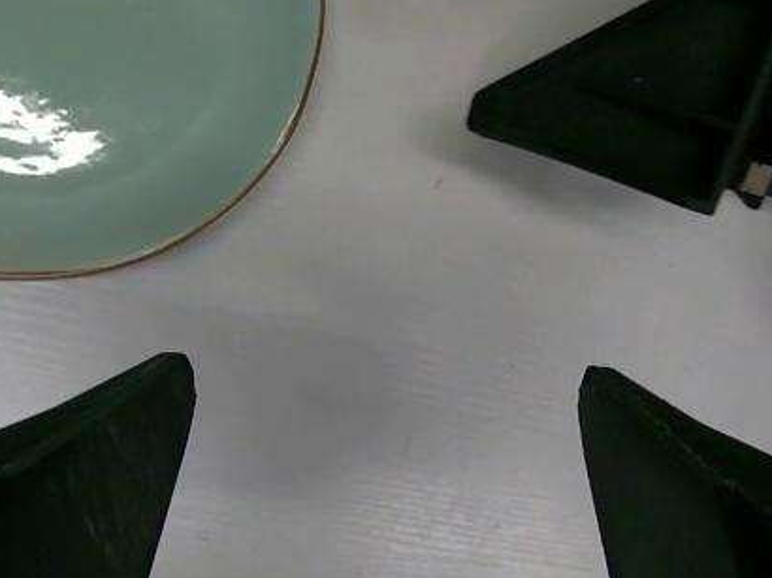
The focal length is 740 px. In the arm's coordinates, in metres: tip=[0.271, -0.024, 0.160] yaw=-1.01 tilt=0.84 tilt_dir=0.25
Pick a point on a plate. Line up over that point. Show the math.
Plate: at (66, 27)
Going straight down, the gripper lands at: (277, 300)
Gap right in the picture ≈ -0.071 m
Gap up in the picture ≈ 0.097 m
Picture right, in the arm's axes = (cos(yaw), sin(yaw)) = (cos(-1.01), sin(-1.01)) = (0.532, -0.847)
Picture up, in the arm's axes = (-sin(yaw), cos(yaw)) = (0.847, 0.532)
Move = gap right × picture right + gap up × picture up = -0.071 × (0.532, -0.847) + 0.097 × (0.847, 0.532) = (0.044, 0.112) m
New position = tip + move = (0.271, -0.024) + (0.044, 0.112) = (0.315, 0.088) m
Distance to move = √(0.044² + 0.112²) = 0.120 m
Lined up before the move (within 0.02 m)? 0.120 ≥ 0.02, so no
